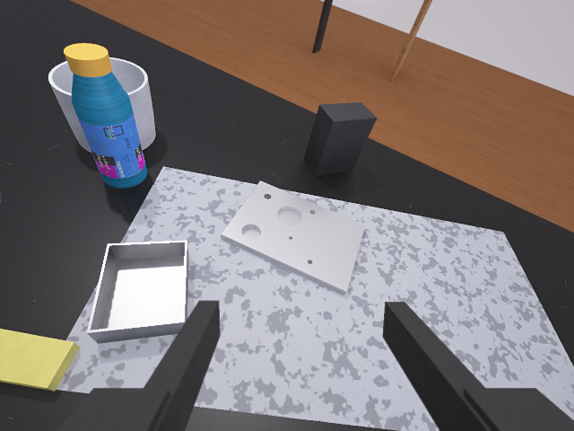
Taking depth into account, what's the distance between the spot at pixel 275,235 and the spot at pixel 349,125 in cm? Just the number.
16

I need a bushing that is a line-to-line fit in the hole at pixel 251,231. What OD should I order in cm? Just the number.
2

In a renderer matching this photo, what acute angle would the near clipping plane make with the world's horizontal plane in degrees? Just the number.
41

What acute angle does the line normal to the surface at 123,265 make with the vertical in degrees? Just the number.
0

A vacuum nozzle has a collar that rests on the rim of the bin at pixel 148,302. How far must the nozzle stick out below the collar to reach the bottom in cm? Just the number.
2

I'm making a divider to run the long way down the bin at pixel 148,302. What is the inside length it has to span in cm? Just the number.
7

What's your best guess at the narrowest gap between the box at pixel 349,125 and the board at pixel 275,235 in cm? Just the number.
6

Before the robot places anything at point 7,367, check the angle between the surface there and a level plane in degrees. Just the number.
0

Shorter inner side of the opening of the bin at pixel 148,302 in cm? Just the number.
6

